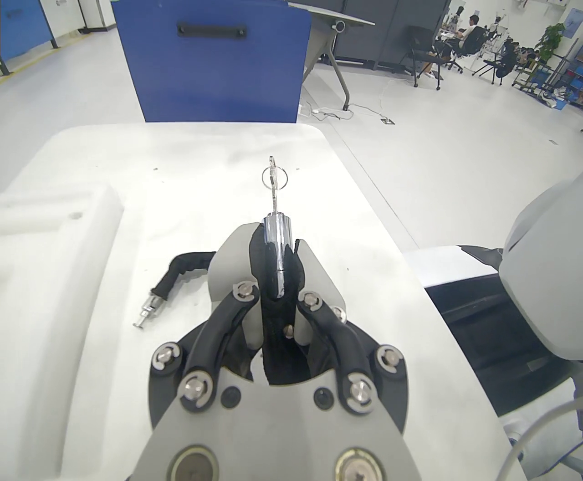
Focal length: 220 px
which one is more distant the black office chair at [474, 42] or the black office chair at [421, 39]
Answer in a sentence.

Comparing how far the black office chair at [474, 42] and the black office chair at [421, 39] are from the camera, the farther is the black office chair at [474, 42].

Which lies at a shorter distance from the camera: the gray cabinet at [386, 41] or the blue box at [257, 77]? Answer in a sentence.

Looking at the gray cabinet at [386, 41] and the blue box at [257, 77], the camera sits closer to the blue box.

